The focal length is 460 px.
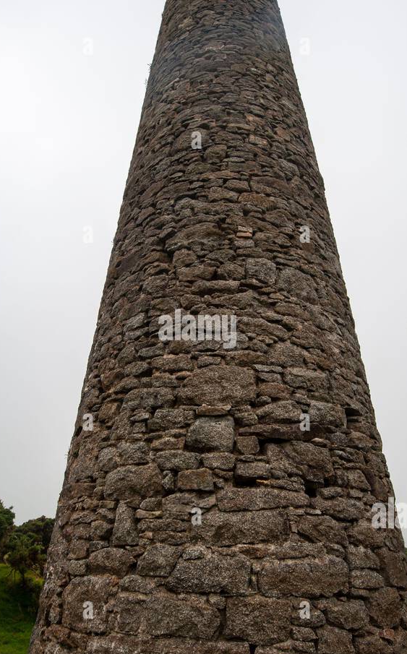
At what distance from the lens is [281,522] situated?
11.7ft

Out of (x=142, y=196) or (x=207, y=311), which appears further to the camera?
(x=142, y=196)

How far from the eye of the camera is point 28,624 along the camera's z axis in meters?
15.9

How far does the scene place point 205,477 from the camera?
12.1 ft

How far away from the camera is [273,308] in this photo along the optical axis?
4.58 meters

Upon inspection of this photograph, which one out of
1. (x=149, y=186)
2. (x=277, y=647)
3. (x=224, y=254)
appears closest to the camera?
(x=277, y=647)

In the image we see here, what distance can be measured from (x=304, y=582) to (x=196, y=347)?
2143mm

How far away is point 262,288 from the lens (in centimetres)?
466

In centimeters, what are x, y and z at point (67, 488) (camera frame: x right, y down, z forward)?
(-139, 166, 461)

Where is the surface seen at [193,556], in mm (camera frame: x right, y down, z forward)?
(-76, 1748, 3387)

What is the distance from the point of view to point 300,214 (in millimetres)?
5493

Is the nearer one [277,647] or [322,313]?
[277,647]

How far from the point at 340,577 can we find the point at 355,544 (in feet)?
1.19

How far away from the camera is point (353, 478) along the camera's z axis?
4155 mm

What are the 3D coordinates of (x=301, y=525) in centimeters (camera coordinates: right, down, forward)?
(78, 160, 361)

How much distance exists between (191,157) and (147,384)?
2.86 m

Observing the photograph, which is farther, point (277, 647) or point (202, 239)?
point (202, 239)

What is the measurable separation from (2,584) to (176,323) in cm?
1865

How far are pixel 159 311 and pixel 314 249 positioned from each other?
6.56 feet

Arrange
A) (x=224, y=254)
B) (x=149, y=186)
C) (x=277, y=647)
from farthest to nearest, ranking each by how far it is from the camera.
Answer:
(x=149, y=186) > (x=224, y=254) > (x=277, y=647)

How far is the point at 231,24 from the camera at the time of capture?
6.93m

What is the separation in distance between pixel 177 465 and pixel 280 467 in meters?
0.86

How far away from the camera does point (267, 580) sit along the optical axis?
10.9ft
